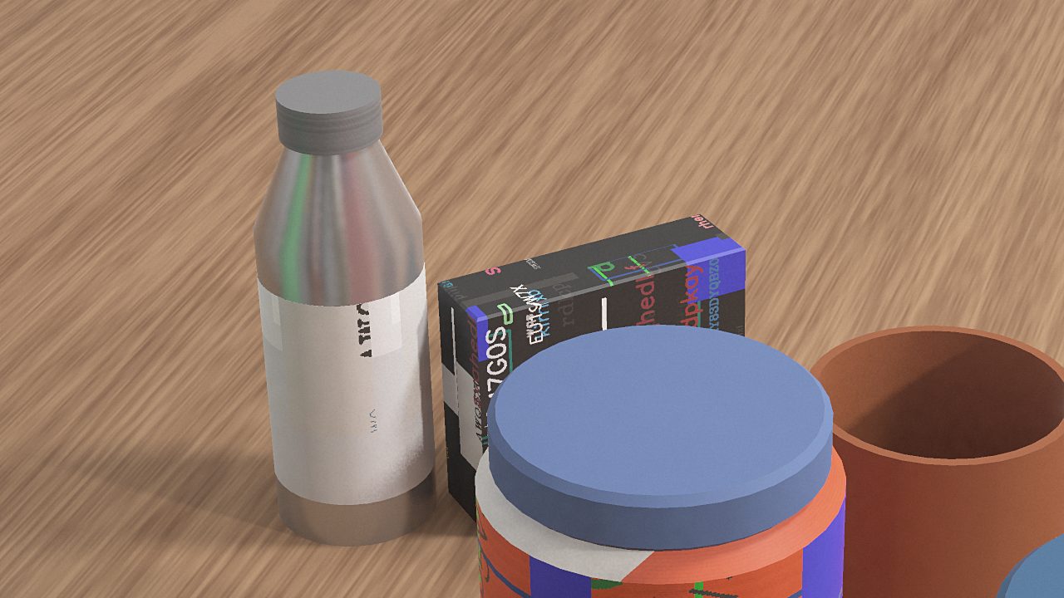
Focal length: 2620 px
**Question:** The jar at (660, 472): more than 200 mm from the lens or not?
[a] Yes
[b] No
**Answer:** a

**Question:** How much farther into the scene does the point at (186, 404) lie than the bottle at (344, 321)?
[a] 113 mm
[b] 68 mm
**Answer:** a

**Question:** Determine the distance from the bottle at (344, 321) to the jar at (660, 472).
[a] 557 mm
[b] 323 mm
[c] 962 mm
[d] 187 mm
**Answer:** d

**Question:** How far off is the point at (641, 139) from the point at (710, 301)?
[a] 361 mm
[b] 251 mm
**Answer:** b

